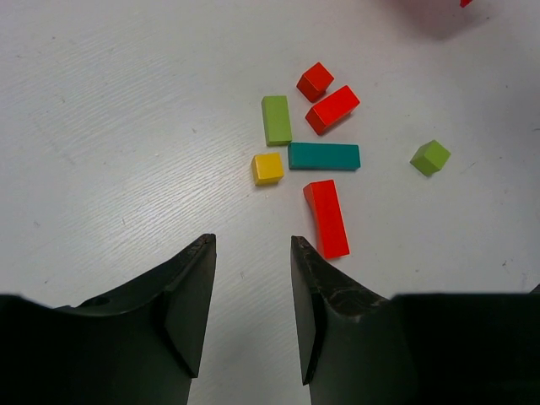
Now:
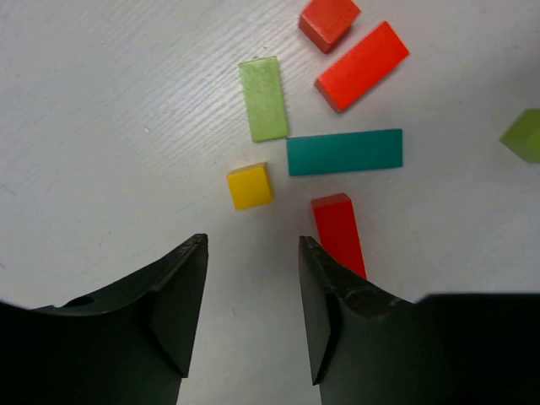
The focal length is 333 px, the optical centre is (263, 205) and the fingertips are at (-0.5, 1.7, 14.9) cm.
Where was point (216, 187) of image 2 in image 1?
[240, 172]
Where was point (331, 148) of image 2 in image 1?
[318, 151]
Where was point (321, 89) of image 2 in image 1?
[309, 119]
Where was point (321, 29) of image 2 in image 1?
[313, 83]
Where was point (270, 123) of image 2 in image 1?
[280, 131]
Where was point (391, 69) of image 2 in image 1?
[351, 108]
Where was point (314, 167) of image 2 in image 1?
[307, 164]
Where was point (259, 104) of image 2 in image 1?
[274, 119]
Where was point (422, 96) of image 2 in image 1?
[366, 132]
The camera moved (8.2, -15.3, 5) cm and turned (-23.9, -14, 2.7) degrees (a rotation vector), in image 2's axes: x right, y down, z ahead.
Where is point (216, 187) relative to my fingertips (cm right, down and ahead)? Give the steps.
Match in image 1: (240, 172)
Lens distortion: small
Without the rotation = (240, 172) rotated by (23.9, 14, -2.7) degrees = (320, 13)
Shift in y = 13 - 187 = -174 px
Pixels from centre = 13 - 205 = -192 px
Depth = (focal length * move down - pixels from centre * move ahead) / shift = (333 * (-15.3) - (-192) * 5) / (-174) = (-5094.9 - (-960)) / (-174) = -4134.9 / (-174) = 23.8 cm
Right of the camera = (x - centre x) * depth / focal length = (216 - 263) * 23.8 / 333 = -3.4 cm
Down from the camera = (y - centre y) * depth / focal length = (187 - 205) * 23.8 / 333 = -1.3 cm
Offset = (right, down, depth) - fingertips = (-3.4, -1.3, 23.8) - (-0.5, 1.7, 14.9) = (-2.9, -3.0, 8.9) cm
If I closed now, would that point be between the fingertips? no
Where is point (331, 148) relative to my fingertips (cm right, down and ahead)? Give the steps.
Match in image 1: (318, 151)
Lens distortion: small
Without the rotation = (318, 151) rotated by (23.9, 14, -2.7) degrees = (421, -31)
Shift in y = -31 - 148 = -179 px
Pixels from centre = -31 - 205 = -236 px
Depth = (focal length * move down - pixels from centre * move ahead) / shift = (333 * (-15.3) - (-236) * 5) / (-179) = (-5094.9 - (-1180)) / (-179) = -3914.9 / (-179) = 21.9 cm
Right of the camera = (x - centre x) * depth / focal length = (331 - 263) * 21.9 / 333 = 4.5 cm
Down from the camera = (y - centre y) * depth / focal length = (148 - 205) * 21.9 / 333 = -3.7 cm
Offset = (right, down, depth) - fingertips = (4.5, -3.7, 21.9) - (-0.5, 1.7, 14.9) = (5.0, -5.4, 7.0) cm
If I closed now, would that point be between the fingertips? no
